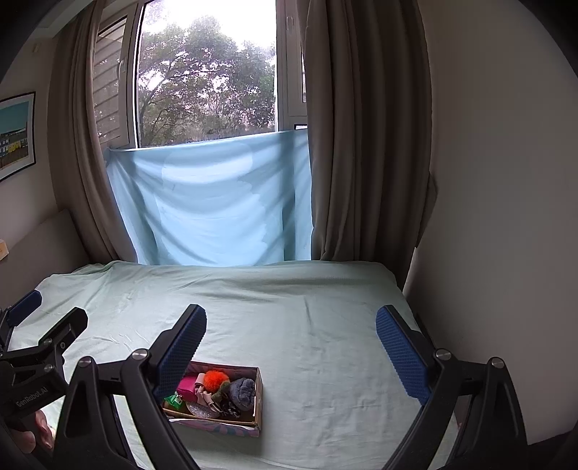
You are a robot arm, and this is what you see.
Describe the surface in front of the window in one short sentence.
It is a wide, flat surface covered with a pale, whitish cloth.
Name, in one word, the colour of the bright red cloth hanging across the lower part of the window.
Blue
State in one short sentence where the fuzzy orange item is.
The fuzzy orange item is inside the open box, among other soft-looking items.
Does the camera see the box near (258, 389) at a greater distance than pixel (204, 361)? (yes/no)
No.
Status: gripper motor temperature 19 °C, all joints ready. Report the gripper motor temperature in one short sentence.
The gripper motor temperature is 19 °C.
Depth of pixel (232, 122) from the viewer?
Approximately 96.1 cm.
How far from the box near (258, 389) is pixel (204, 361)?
About 22.6 cm, straight-line.
